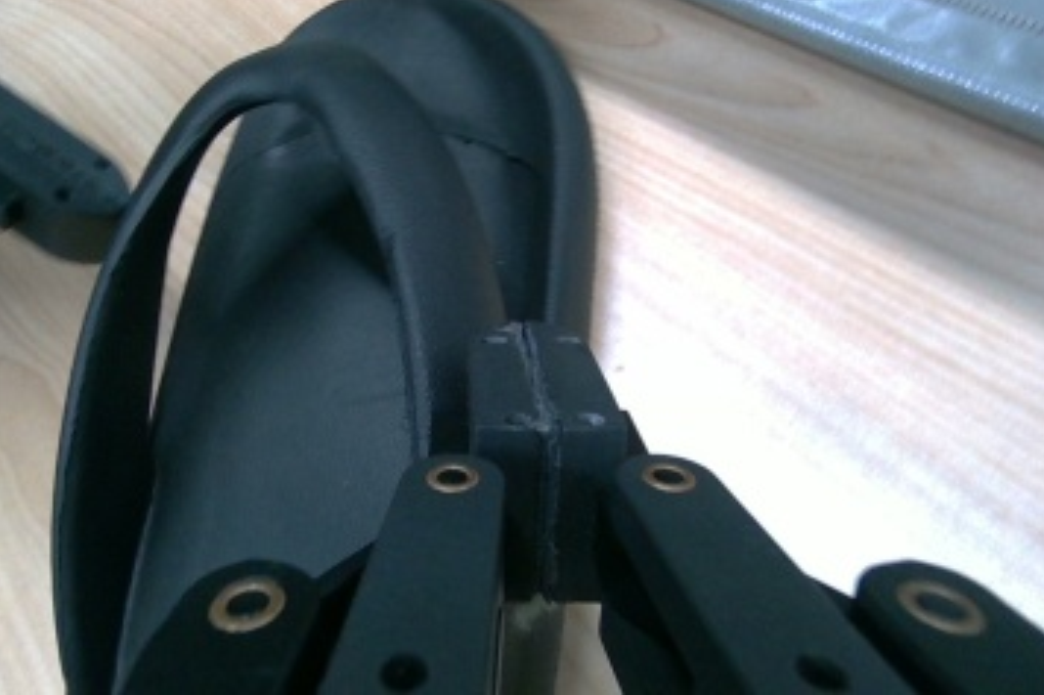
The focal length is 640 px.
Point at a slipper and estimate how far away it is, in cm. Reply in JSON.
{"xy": [456, 118], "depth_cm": 19.7}
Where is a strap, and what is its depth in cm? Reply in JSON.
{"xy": [315, 74], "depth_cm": 13.1}
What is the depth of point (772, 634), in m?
0.05
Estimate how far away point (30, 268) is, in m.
0.23
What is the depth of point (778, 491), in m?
0.14
